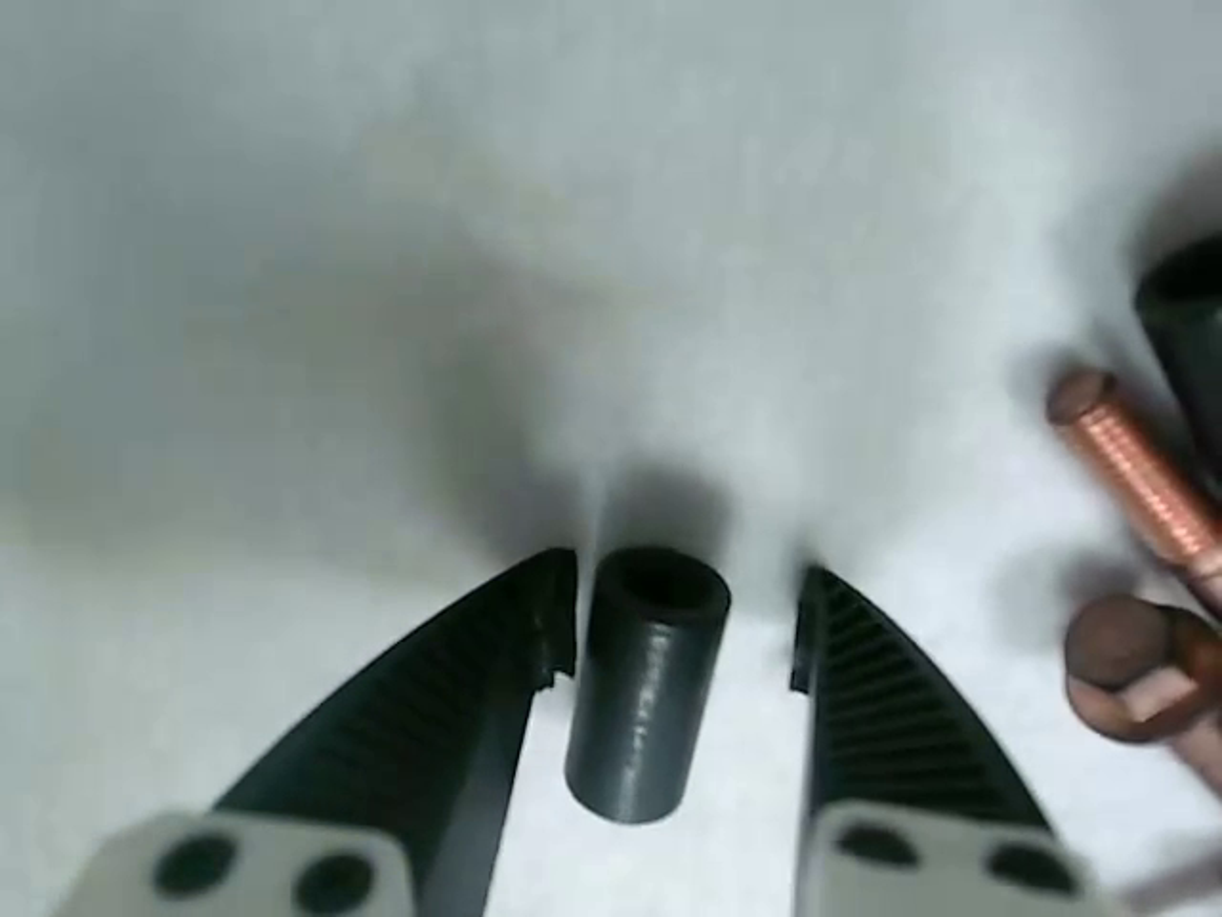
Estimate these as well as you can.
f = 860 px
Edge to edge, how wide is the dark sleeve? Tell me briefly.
The dark sleeve measures 1.9 cm across.
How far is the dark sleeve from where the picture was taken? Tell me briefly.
From the lens, the dark sleeve is about 12.2 cm away.
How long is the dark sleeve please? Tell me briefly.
Measured end to end, the dark sleeve is approximately 4.3 cm.
